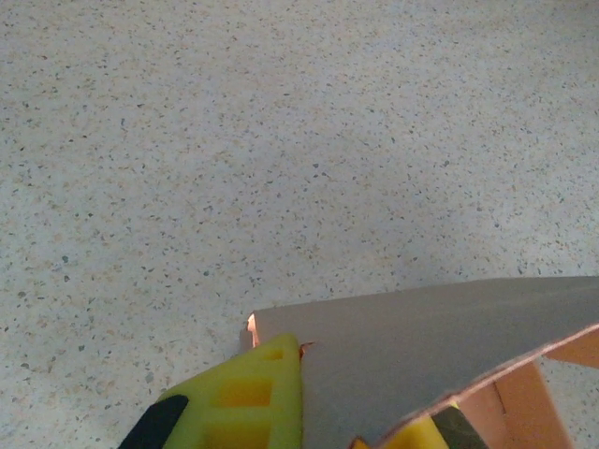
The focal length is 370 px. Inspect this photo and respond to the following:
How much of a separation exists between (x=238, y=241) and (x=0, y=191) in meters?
0.15

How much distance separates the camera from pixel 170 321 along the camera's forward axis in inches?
8.01

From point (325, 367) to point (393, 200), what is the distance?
0.683 feet

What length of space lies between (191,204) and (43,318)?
10.2 centimetres

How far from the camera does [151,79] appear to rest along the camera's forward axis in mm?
274

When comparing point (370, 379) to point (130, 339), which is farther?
point (130, 339)

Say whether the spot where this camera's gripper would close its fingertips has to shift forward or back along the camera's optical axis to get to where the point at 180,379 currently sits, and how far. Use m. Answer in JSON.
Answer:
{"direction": "forward", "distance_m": 0.099}

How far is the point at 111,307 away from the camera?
201 millimetres

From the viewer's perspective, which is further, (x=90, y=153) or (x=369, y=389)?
(x=90, y=153)

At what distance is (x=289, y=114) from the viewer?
284mm

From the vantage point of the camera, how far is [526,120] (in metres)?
0.33

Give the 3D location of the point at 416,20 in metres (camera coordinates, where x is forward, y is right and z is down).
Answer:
(0.369, 0.120, -0.209)

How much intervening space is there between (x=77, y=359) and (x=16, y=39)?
0.24 metres

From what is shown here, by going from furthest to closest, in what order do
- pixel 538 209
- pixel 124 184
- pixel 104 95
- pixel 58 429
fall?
1. pixel 538 209
2. pixel 104 95
3. pixel 124 184
4. pixel 58 429

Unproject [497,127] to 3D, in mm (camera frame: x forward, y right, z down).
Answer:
(321, 176, -86)

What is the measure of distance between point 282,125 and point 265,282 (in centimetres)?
12.3

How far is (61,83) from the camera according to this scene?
25.8cm

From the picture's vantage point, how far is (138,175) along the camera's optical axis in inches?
9.38

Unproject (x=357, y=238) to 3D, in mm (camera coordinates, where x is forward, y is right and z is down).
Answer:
(248, 40, 10)

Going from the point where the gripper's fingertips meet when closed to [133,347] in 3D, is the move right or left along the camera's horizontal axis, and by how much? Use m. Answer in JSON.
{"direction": "left", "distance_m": 0.090}

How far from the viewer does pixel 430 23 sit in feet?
1.22

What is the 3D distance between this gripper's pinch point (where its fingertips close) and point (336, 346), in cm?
1.5

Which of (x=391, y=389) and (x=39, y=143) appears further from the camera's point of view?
(x=39, y=143)

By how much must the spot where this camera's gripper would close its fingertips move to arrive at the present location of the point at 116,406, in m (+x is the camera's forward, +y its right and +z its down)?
(0.088, -0.093, 0.058)

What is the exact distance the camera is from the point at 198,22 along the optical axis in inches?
12.21

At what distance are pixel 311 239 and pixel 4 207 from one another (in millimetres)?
186

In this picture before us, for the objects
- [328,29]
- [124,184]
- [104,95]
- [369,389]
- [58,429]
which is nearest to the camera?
[369,389]
